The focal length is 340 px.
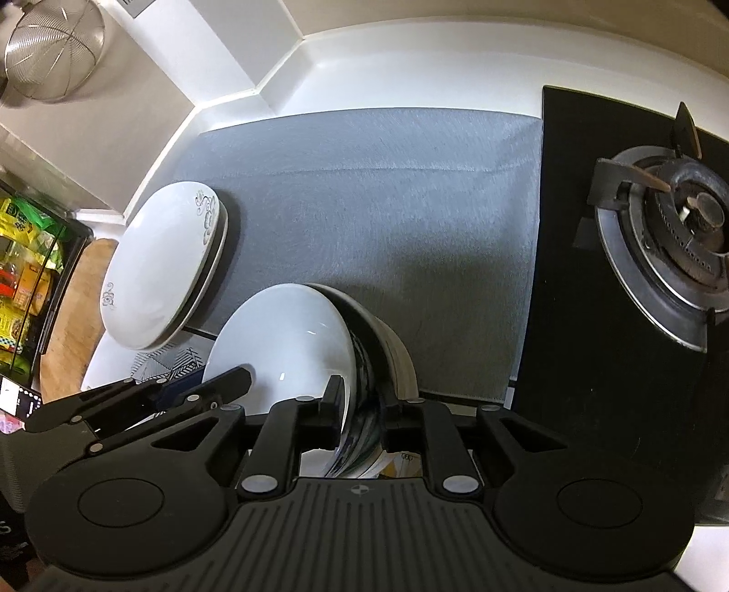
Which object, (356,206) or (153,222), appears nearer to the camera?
(356,206)

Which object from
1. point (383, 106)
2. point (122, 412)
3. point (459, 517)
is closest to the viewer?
point (459, 517)

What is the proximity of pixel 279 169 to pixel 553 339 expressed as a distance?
335 mm

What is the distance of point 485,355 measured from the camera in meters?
0.227

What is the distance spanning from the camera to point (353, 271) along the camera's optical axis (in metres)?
0.289

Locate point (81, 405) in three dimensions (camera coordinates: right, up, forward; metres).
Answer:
(-0.168, -0.058, 0.145)

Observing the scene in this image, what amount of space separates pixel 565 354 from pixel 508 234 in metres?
0.102

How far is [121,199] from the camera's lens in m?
0.391

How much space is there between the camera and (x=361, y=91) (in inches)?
15.15

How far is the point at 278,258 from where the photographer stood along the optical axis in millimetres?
324

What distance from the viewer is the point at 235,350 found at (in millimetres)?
182

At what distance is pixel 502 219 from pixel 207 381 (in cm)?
24.3

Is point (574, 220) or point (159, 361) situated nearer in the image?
point (574, 220)

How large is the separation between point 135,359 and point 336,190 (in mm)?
306

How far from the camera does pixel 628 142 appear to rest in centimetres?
23.4

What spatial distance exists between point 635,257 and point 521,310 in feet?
0.360

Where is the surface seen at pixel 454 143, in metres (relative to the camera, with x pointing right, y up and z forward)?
(0.089, 0.161, 0.298)

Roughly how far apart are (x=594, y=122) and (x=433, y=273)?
0.814 ft

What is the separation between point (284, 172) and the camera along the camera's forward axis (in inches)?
14.37

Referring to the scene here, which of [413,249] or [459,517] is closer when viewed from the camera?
[459,517]

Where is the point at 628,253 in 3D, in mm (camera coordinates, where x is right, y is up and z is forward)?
(210, 43, 207)

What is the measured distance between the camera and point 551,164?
0.843ft

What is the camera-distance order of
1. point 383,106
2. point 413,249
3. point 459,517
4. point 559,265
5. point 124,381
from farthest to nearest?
point 383,106 > point 413,249 > point 559,265 > point 124,381 > point 459,517
